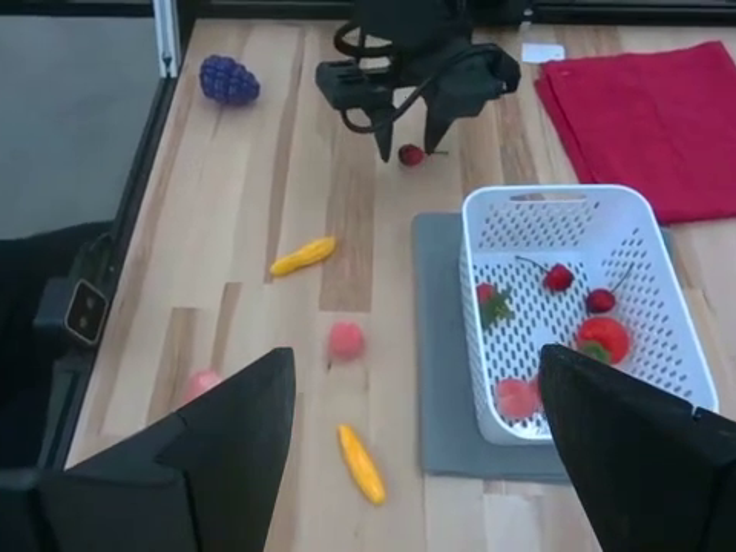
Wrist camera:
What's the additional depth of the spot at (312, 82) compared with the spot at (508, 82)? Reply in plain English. Close to 0.124 m.
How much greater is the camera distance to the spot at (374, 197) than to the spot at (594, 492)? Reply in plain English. 0.413 m farther.
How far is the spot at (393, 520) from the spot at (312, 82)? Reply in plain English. 0.465 m or so.
